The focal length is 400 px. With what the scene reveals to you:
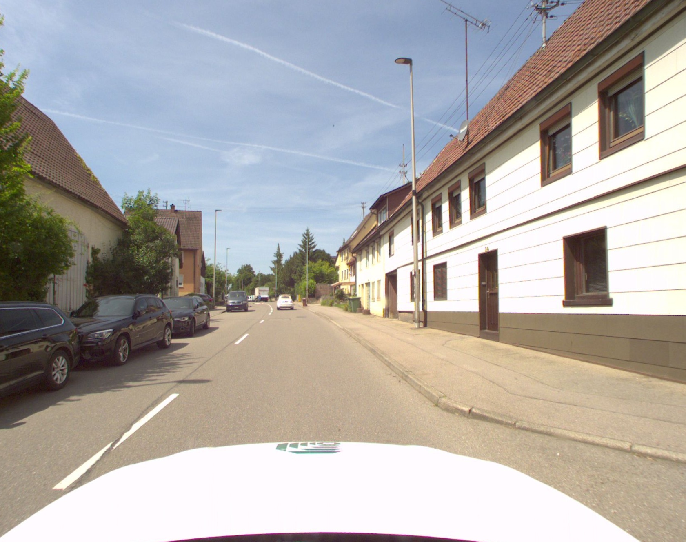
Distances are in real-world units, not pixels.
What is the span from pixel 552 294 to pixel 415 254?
6867mm

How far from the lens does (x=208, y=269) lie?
72.7 metres

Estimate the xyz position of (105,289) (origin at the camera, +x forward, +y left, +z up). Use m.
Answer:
(18.71, 11.96, -0.92)

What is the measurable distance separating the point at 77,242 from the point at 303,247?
62.2 meters

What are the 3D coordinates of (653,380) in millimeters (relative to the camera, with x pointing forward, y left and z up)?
(5953, -4294, -1525)

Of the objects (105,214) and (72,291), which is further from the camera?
(105,214)

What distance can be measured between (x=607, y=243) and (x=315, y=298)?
5080 cm

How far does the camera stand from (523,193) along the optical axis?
946 cm

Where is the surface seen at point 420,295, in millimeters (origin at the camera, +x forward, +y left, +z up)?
(15801, -2926, -981)

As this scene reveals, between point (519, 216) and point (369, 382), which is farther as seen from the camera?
point (519, 216)

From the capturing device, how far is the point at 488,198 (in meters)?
11.0

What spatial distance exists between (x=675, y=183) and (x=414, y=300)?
9.25 metres

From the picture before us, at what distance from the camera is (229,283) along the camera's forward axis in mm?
72502

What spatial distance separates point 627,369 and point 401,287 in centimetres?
1185

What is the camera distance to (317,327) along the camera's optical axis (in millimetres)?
17529

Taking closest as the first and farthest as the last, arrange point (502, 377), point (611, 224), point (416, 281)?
point (502, 377), point (611, 224), point (416, 281)

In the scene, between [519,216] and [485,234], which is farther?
[485,234]

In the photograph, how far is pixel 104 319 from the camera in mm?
8363

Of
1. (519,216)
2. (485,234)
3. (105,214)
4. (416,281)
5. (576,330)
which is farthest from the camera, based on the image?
(105,214)

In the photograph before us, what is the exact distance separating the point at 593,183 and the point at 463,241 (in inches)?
194

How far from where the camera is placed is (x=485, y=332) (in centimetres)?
1084

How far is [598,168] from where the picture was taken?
741 centimetres

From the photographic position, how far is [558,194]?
8370 millimetres
